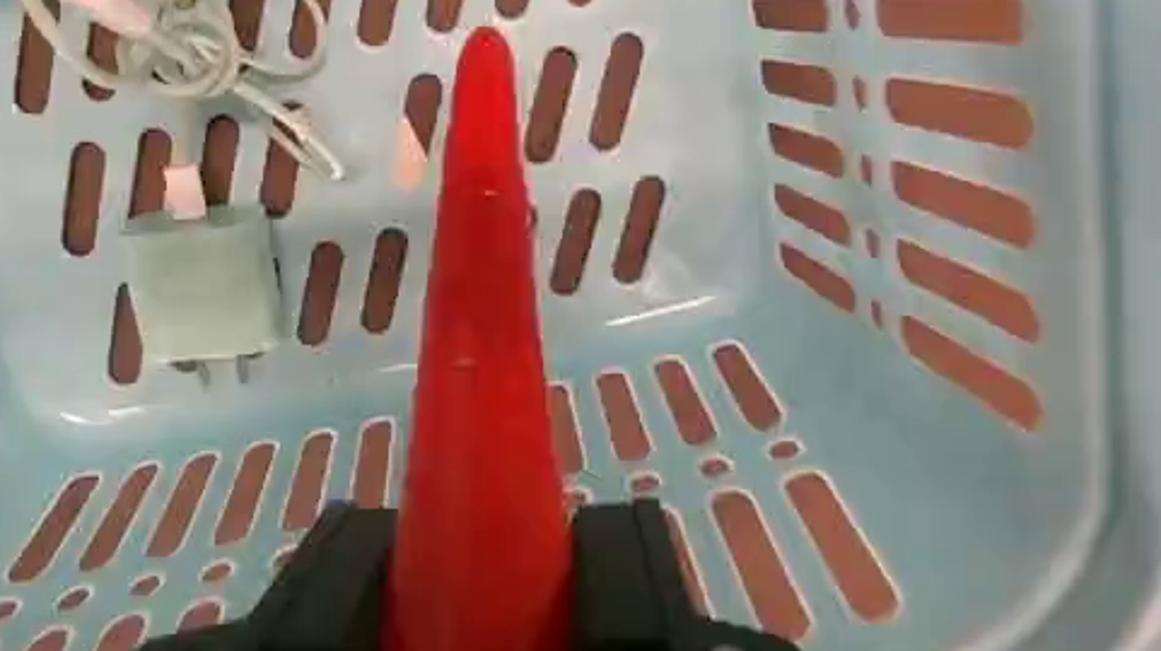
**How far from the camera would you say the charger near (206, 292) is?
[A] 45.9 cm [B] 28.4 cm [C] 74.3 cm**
[B] 28.4 cm

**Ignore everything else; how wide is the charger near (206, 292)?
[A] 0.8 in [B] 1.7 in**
[B] 1.7 in

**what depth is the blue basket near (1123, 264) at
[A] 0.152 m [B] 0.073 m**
[A] 0.152 m

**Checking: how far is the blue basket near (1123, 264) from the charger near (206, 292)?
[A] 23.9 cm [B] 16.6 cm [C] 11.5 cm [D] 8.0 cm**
[A] 23.9 cm

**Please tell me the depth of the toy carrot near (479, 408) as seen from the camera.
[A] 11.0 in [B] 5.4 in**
[B] 5.4 in

